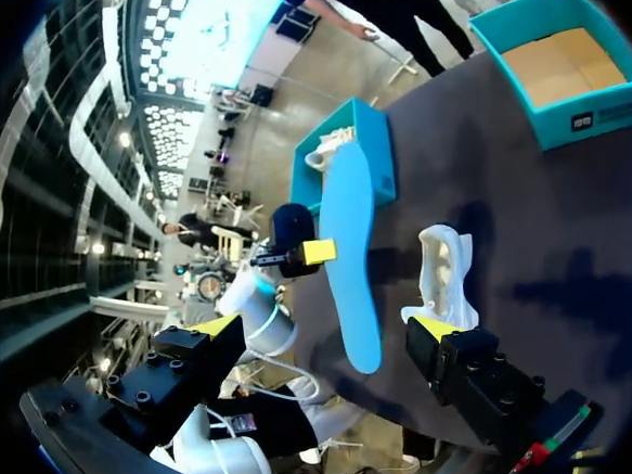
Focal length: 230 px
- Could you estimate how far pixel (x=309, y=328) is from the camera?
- Roughly 88.9 cm.
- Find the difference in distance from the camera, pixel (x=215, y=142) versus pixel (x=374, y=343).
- Roughly 624.7 cm.
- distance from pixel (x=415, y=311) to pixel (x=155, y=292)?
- Roughly 768.0 cm.
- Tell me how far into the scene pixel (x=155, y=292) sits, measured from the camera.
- Roughly 574.2 cm.
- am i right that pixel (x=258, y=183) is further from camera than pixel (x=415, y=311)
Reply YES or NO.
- YES.
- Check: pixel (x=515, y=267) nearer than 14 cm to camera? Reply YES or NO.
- NO.
